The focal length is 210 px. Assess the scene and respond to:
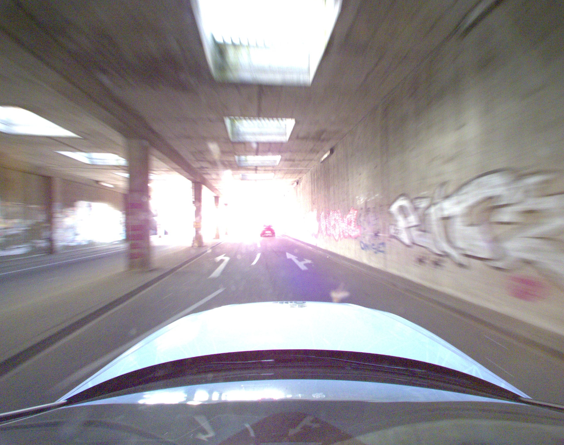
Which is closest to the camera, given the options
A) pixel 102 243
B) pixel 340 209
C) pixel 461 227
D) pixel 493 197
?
pixel 493 197

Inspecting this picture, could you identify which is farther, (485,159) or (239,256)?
(239,256)

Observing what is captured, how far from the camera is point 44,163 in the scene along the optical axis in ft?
35.7

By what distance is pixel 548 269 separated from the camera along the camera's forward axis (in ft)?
8.99

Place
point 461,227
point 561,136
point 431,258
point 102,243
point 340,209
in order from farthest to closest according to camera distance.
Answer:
point 102,243
point 340,209
point 431,258
point 461,227
point 561,136

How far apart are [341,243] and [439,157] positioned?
549cm

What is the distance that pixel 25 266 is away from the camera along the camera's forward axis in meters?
9.37

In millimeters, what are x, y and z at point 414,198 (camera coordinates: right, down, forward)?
(3028, -526, 4963)

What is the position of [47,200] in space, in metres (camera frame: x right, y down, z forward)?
(-13.75, -1.21, 12.15)

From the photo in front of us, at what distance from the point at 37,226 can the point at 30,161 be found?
11.8ft

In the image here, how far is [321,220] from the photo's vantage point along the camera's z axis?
39.2ft

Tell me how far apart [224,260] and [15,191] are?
37.4ft

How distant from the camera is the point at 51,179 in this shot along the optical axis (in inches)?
484

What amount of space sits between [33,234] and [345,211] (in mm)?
16306

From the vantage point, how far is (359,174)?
754 centimetres

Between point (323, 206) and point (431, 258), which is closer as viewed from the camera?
point (431, 258)

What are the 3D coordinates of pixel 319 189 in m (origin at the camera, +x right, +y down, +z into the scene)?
(1.94, -1.79, 12.02)

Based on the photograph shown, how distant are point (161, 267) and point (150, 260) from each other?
0.62 m

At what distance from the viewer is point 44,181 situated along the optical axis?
12.1 m

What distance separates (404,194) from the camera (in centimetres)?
535

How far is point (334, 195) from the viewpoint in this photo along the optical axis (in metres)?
9.91

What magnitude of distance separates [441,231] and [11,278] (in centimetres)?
1264

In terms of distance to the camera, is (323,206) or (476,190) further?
(323,206)
